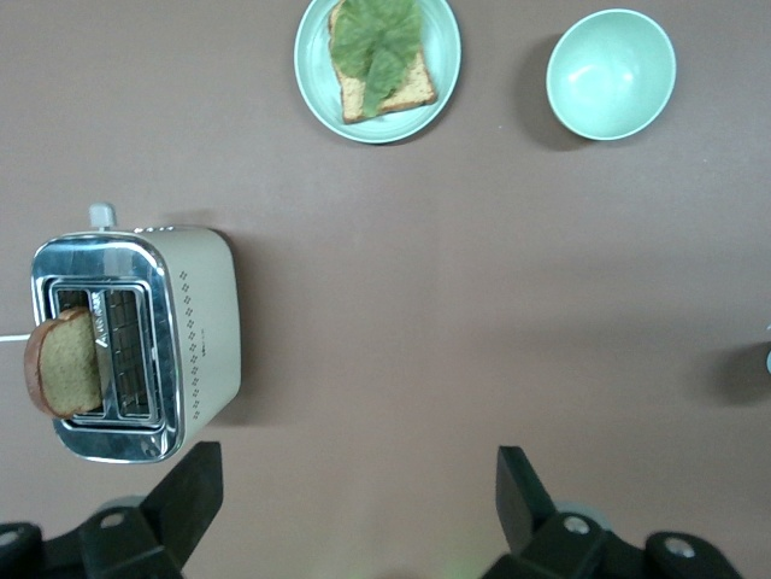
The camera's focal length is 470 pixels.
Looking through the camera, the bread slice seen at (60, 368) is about 42 cm away.
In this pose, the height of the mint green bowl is 4 cm.
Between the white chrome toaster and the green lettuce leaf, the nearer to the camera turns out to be the white chrome toaster.
